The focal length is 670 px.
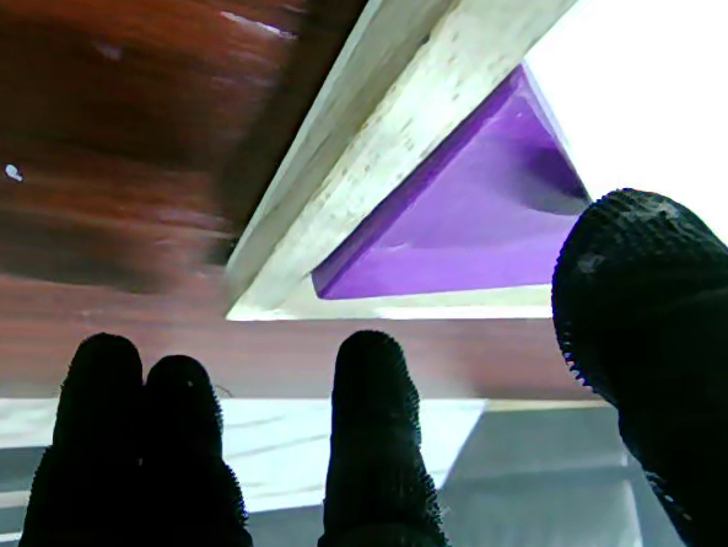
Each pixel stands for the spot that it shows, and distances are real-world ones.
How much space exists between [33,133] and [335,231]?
0.05m

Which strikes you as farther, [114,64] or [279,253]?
[279,253]

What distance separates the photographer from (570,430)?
2.389 feet

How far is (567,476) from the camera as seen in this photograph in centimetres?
71.1

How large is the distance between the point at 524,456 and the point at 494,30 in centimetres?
66.0

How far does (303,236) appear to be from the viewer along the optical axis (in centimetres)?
10.3

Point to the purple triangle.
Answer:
(467, 207)

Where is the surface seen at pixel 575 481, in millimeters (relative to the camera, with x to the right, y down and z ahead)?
(190, 194, 717)

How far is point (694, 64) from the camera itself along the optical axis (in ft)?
0.30

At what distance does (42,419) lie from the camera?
1.298 ft

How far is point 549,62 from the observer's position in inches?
3.27

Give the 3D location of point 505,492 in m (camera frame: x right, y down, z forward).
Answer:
(0.117, 0.191, 0.654)

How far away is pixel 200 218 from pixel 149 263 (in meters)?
0.03

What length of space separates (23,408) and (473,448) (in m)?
0.40

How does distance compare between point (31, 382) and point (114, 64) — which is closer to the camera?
point (114, 64)

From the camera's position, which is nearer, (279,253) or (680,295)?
(680,295)

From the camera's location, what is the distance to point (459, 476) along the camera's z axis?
625 millimetres

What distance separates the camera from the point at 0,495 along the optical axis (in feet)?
1.23
